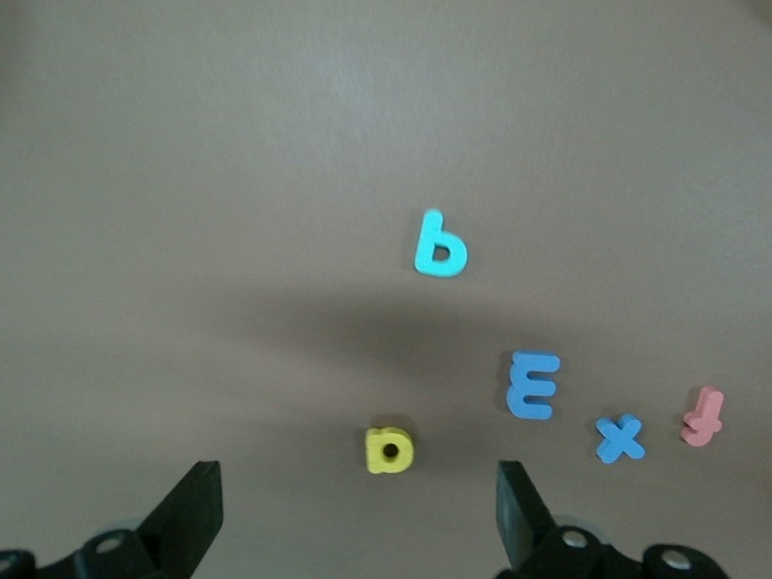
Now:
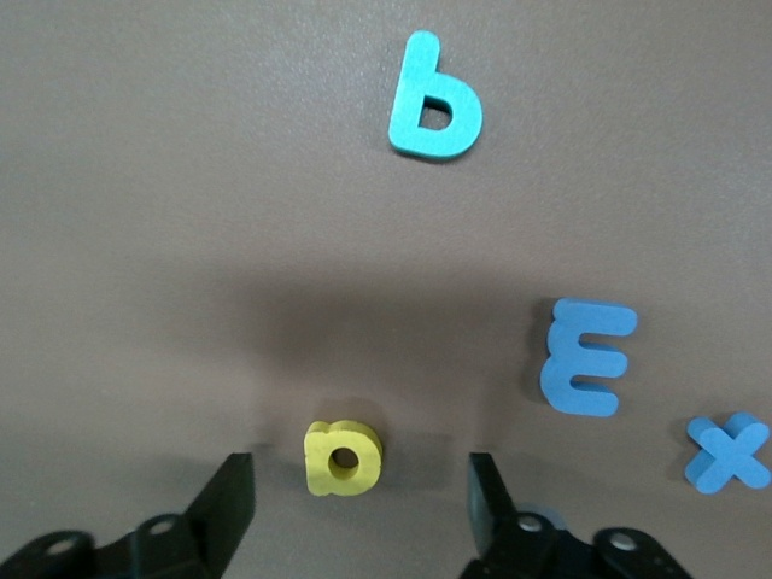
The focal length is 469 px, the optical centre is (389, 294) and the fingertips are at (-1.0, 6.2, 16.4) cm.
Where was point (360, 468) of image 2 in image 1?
[400, 456]
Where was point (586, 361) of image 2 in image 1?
[532, 387]
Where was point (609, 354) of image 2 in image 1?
[545, 382]
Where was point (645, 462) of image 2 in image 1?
[572, 447]
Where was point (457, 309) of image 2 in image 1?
[455, 358]
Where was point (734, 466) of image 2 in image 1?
[622, 446]
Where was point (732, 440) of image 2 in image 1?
[620, 431]
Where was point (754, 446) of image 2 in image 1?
[633, 433]
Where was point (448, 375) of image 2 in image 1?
[451, 398]
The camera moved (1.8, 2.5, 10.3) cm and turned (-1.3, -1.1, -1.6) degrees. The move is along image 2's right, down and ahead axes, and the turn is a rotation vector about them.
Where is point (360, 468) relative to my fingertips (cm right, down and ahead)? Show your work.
Same point in image 1: (400, 456)
Lens distortion: small
Corrected for the turn = (400, 456) rotated by (1.3, 1.1, 1.6) degrees = (405, 445)
Parallax in x = 405 - 360 = 45 px
Pixels from centre = 405 - 389 = 16 px
Depth = (focal length * move right - pixels from centre * move ahead) / parallax = (469 * 1.8 - 16 * 10.3) / 45 = (844.2 - 164.8) / 45 = 679.4 / 45 = 15.1 cm
Right of the camera = (x - centre x) * depth / focal length = (360 - 389) * 15.1 / 469 = -0.9 cm
Down from the camera = (y - centre y) * depth / focal length = (468 - 294) * 15.1 / 469 = 5.6 cm
Offset = (right, down, depth) - fingertips = (-0.9, 5.6, 15.1) - (-1.0, 6.2, 16.4) = (0.1, -0.6, -1.3) cm
Would the fingertips close on that exact spot? yes
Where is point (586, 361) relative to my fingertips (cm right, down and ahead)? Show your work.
Same point in image 1: (532, 387)
Lens distortion: small
Corrected for the turn = (532, 387) rotated by (1.3, 1.1, 1.6) degrees = (539, 381)
Parallax in x = 539 - 586 = -47 px
Pixels from centre = 539 - 389 = 150 px
Depth = (focal length * move right - pixels from centre * move ahead) / parallax = (469 * 1.8 - 150 * 10.3) / (-47) = (844.2 - 1545) / (-47) = -700.8 / (-47) = 14.9 cm
Right of the camera = (x - centre x) * depth / focal length = (586 - 389) * 14.9 / 469 = 6.3 cm
Down from the camera = (y - centre y) * depth / focal length = (361 - 294) * 14.9 / 469 = 2.1 cm
Offset = (right, down, depth) - fingertips = (6.3, 2.1, 14.9) - (-1.0, 6.2, 16.4) = (7.3, -4.1, -1.5) cm
Would the fingertips close on that exact spot? no
